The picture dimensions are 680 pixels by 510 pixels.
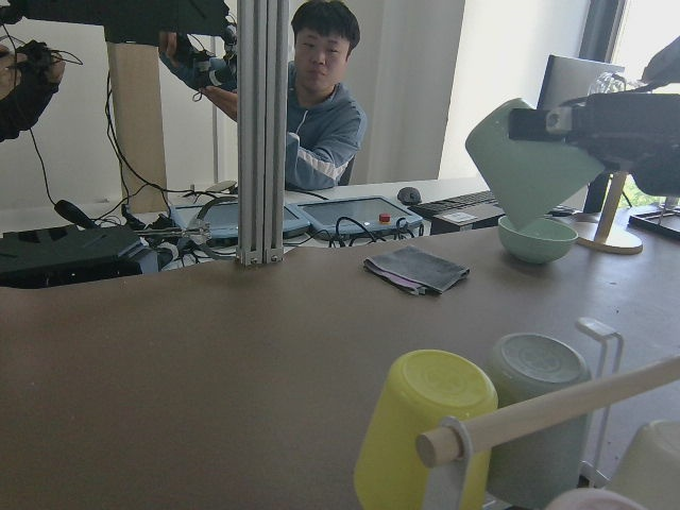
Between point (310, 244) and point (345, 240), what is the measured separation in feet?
0.312

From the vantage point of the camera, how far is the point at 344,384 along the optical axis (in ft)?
1.657

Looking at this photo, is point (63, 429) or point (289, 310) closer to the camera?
point (63, 429)

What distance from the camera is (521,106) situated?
359 millimetres

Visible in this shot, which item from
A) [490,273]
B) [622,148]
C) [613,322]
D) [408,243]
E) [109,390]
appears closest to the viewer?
[622,148]

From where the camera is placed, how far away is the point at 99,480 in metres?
0.373

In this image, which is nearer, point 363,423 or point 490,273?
point 363,423

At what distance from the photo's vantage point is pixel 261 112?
2.157ft

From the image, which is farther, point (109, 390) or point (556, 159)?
point (109, 390)

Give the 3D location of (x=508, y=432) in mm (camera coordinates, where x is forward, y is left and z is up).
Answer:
(209, -71, -74)

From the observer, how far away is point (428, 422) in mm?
237

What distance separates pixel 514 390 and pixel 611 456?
0.245 m

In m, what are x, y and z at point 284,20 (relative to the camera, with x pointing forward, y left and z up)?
(0.633, 0.072, 0.304)

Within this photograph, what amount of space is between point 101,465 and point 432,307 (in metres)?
0.438

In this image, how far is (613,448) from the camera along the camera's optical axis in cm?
44.8

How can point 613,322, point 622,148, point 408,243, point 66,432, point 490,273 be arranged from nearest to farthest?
point 622,148 < point 66,432 < point 613,322 < point 490,273 < point 408,243

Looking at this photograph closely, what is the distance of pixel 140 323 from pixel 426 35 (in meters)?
2.249

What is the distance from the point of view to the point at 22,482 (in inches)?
14.35

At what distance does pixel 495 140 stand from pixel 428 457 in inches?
9.71

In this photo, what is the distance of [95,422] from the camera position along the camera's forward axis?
0.428 meters

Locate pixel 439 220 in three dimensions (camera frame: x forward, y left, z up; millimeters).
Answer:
(1177, -235, 89)

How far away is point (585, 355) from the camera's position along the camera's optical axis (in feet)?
1.943

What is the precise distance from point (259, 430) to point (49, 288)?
0.378m
